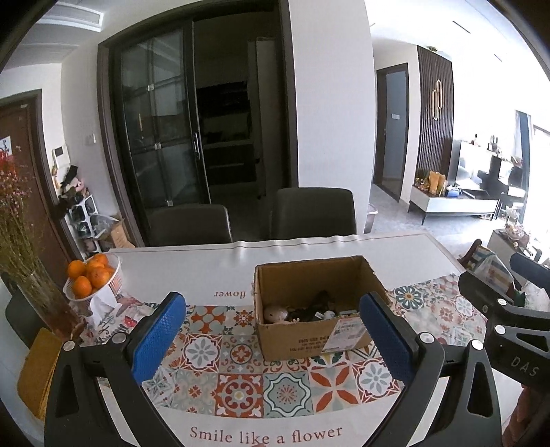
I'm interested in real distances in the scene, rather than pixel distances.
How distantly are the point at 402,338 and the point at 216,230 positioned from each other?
0.796 metres

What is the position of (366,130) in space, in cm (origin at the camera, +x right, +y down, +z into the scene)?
(69.9, -76.4, 132.4)

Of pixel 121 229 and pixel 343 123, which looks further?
pixel 121 229

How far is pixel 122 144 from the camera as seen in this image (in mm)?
1344

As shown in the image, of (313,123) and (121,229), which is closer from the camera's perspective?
(313,123)

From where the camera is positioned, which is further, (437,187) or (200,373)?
(437,187)

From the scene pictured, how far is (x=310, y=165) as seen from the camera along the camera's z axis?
1461 mm

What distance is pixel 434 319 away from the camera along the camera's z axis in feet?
1.332

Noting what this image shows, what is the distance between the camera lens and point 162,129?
4.449 feet

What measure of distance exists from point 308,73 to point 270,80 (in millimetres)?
326

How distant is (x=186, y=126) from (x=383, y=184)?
3.368m

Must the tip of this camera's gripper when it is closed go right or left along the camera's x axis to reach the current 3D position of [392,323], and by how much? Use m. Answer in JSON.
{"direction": "right", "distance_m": 0.052}

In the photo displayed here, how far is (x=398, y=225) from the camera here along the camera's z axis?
2251 mm

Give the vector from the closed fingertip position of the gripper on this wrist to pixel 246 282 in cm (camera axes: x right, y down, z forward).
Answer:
(-7.7, 10.7, 47.5)

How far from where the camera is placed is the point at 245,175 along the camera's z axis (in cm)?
342.2

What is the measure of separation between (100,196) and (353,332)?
7.035 ft

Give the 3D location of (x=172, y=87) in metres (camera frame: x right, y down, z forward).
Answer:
(-0.761, -1.105, 1.179)

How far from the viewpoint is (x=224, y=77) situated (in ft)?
8.205

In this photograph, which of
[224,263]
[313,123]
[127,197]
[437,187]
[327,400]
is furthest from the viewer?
[437,187]

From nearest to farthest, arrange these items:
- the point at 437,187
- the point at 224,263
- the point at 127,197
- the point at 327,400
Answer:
the point at 327,400 → the point at 224,263 → the point at 127,197 → the point at 437,187

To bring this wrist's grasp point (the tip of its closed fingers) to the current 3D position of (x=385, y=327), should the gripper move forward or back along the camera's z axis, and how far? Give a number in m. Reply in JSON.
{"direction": "back", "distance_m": 0.052}

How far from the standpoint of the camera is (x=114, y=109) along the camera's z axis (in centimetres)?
116.8

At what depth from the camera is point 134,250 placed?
0.767 metres

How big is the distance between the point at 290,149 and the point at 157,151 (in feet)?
3.513

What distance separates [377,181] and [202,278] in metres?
3.824

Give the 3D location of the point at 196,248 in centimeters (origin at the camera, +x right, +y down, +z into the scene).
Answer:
(-28.8, 5.5, 76.6)

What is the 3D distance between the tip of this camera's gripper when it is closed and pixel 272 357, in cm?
32.4
